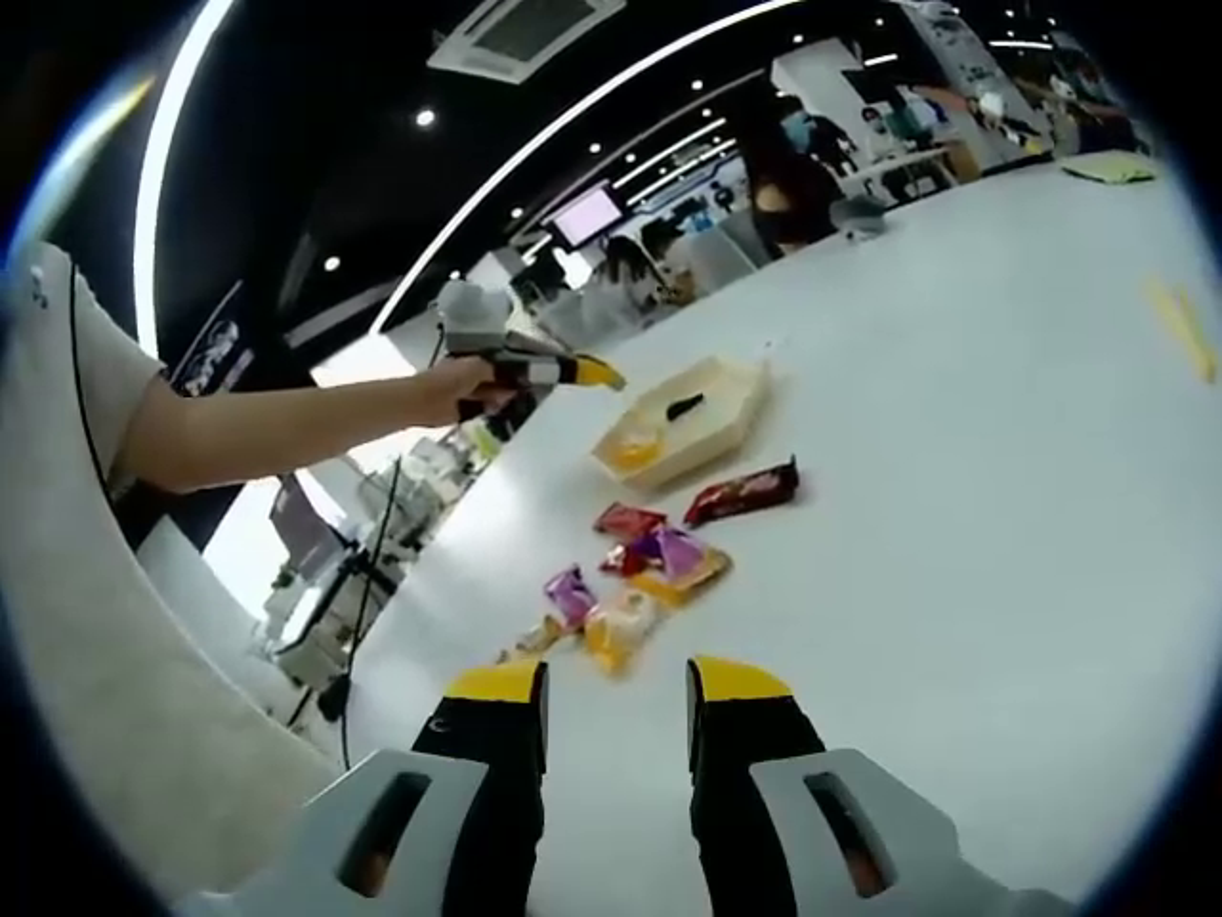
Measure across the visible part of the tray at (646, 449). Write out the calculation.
Physical size ≈ 19.2 cm
Opposite edges: (603, 466), (768, 377)
Size in pixels = √((768 - 603)² + (466 - 377)²) = 187 px
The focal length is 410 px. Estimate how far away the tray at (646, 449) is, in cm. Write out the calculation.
Depth = focal length · physical size / size in pixels = 410 · 19.2 / 187 = 42.1 cm
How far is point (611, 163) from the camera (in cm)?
431.3
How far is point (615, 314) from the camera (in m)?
1.914
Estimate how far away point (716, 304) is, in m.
0.862
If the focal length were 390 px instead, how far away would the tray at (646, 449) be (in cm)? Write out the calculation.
Depth = focal length · physical size / size in pixels = 390 · 19.2 / 187 = 40.0 cm
